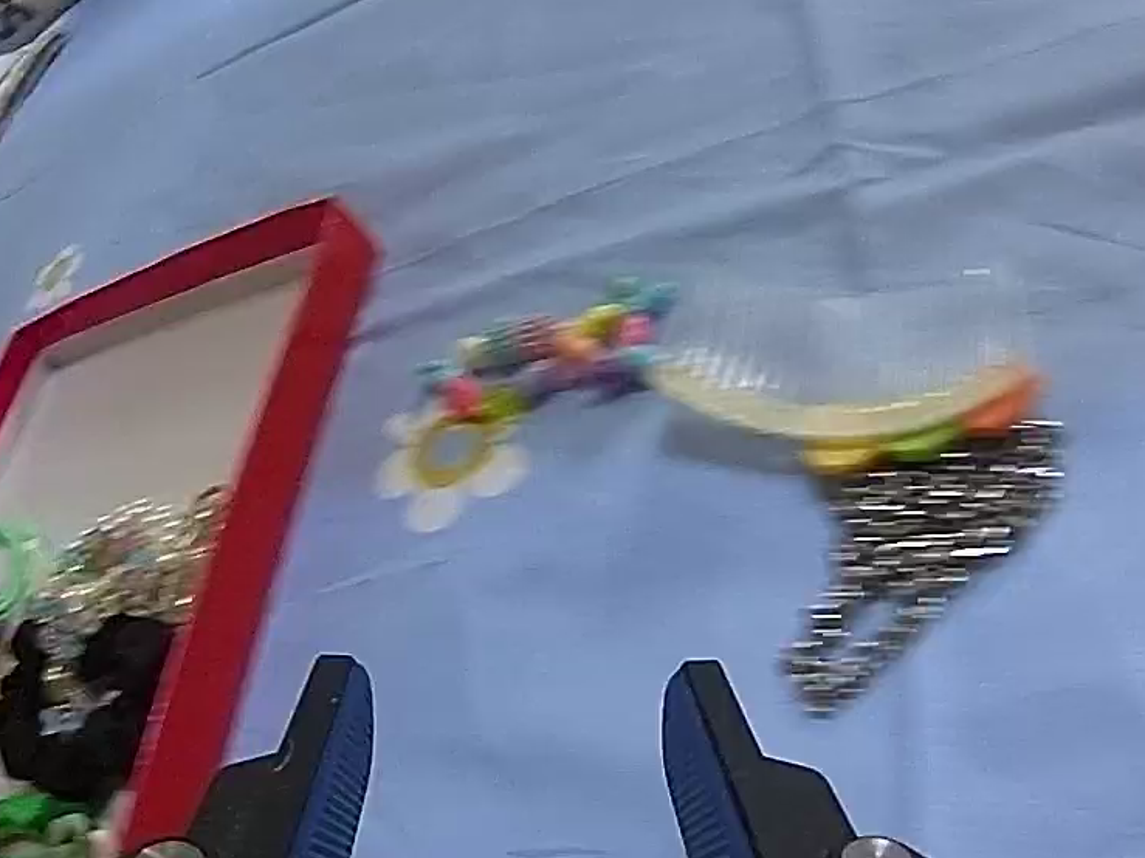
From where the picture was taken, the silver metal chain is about 18 centimetres away.
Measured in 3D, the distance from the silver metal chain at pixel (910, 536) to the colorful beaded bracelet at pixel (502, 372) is 12 centimetres.
